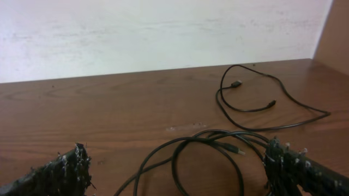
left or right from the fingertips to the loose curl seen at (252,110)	right
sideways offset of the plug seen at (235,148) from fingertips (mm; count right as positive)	105
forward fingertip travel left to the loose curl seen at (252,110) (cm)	27.4
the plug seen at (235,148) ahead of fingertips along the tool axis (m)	0.164
